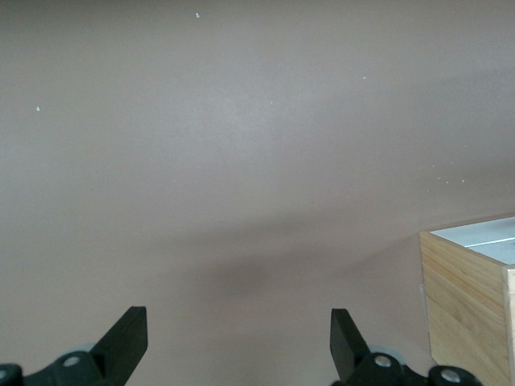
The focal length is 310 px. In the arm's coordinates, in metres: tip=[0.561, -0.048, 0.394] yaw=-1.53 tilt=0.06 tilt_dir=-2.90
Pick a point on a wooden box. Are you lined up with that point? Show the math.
Wooden box: pixel (467, 259)
Where the gripper would land: (252, 198)
Offset right in the picture ≈ 0.320 m
Offset up in the picture ≈ -0.079 m
Picture right, in the arm's axes = (cos(yaw), sin(yaw)) = (cos(-1.53), sin(-1.53)) = (0.041, -0.999)
Picture up, in the arm's axes = (-sin(yaw), cos(yaw)) = (0.999, 0.041)
Move = offset right · picture right + offset up · picture up = 0.320 · (0.041, -0.999) + (-0.079) · (0.999, 0.041) = (-0.066, -0.323) m
Target = tip + move = (0.561, -0.048) + (-0.066, -0.323) = (0.495, -0.371) m
Distance to move = √((-0.066)² + (-0.323)²) = 0.330 m
Lined up (within 0.02 m)? 0.330 ≥ 0.02, so no
